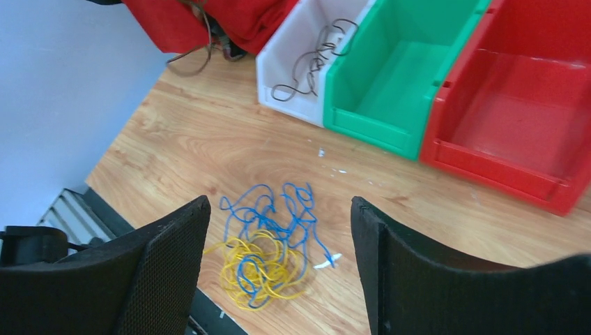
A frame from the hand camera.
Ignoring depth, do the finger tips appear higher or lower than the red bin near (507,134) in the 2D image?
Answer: In the 2D image, the finger tips appear lower than the red bin near (507,134).
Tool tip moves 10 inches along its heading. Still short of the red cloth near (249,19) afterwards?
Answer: Yes.
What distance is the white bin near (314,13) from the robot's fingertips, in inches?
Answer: The fingertips are 15.0 inches from the white bin near (314,13).
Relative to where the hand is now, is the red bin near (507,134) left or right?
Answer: My answer: right.
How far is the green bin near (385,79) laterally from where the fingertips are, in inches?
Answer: I'd say 5.0 inches to the right.
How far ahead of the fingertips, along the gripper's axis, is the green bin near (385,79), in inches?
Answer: 10.2 inches in the pointing direction.
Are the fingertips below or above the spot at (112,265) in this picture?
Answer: The fingertips appear above the spot at (112,265) in the picture.
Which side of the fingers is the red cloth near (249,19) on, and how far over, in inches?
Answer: For the red cloth near (249,19): 2.5 inches to the left.
